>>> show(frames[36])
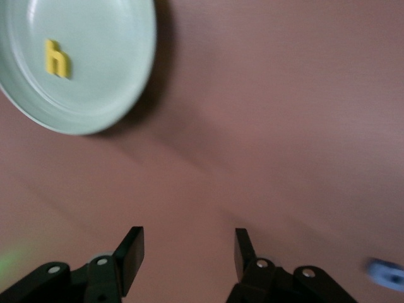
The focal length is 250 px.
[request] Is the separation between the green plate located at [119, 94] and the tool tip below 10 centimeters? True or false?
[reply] False
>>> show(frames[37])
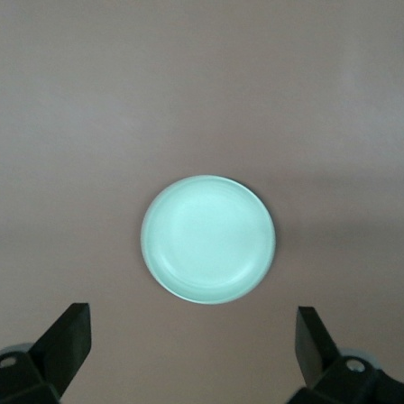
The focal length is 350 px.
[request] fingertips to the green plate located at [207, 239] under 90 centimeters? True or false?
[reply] True
